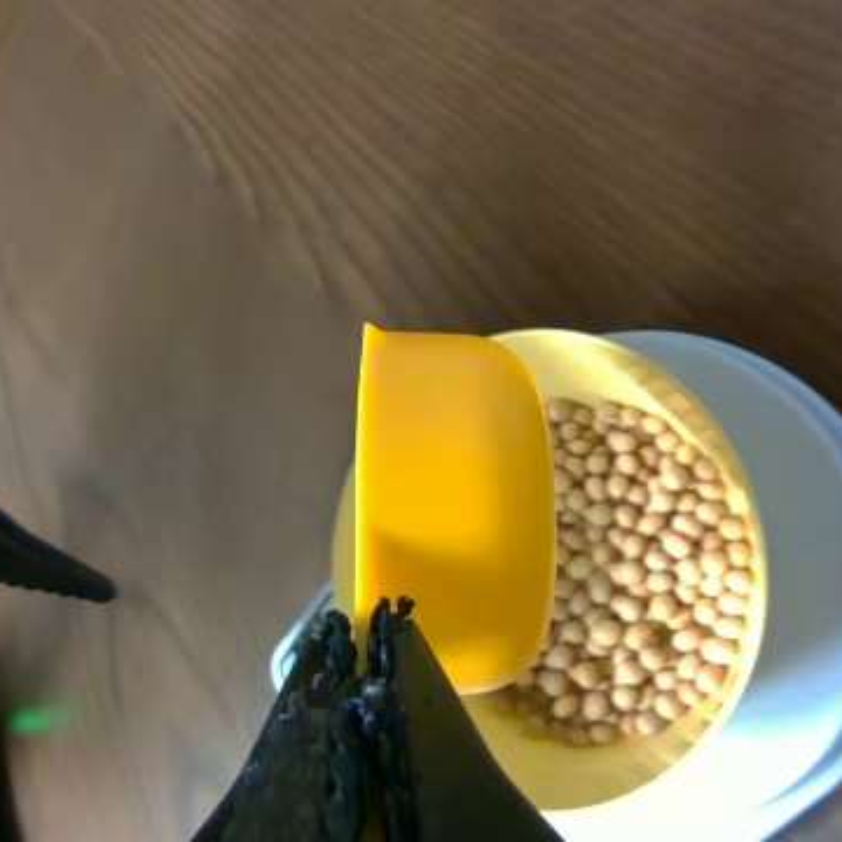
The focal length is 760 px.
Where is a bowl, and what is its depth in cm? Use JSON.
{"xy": [585, 370], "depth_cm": 20.2}
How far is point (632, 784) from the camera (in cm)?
16.6
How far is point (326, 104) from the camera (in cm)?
40.5
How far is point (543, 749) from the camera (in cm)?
20.4
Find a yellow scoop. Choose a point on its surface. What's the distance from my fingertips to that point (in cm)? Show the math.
Where the fingertips would meet: at (339, 695), depth ≈ 9.5 cm
Yellow scoop: at (454, 489), depth ≈ 10.9 cm
Ahead = object depth − fingertip depth = 10.9 − 9.5 = 1.4 cm
Right of the fingertips ≈ 1.6 cm
Down from the fingertips ≈ -2.4 cm
Total distance = √(ahead² + right² + down²) = √(1.4² + 1.6² + (-2.4)²) = 3.2 cm
